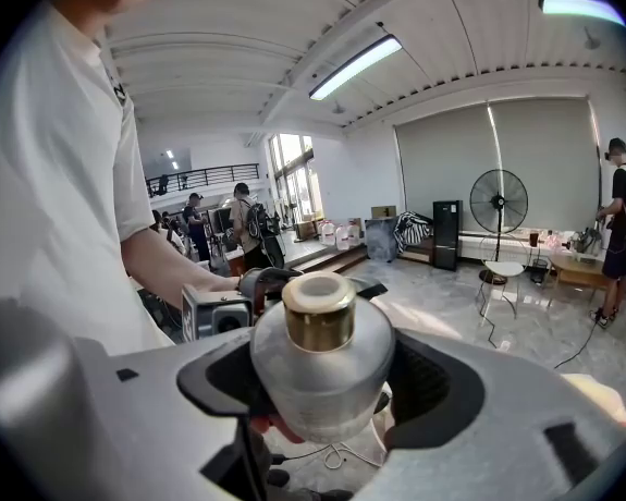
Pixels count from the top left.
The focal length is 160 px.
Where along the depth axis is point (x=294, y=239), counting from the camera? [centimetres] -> The depth is 554 centimetres.
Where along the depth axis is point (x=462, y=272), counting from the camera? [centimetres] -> The depth is 195 centimetres.
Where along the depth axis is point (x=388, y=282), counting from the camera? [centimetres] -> The depth is 228 centimetres.
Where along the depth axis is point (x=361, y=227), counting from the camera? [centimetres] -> The depth is 393 centimetres.
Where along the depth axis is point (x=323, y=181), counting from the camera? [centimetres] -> The depth is 461 centimetres.
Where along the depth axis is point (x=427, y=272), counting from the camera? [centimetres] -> The depth is 224 centimetres.
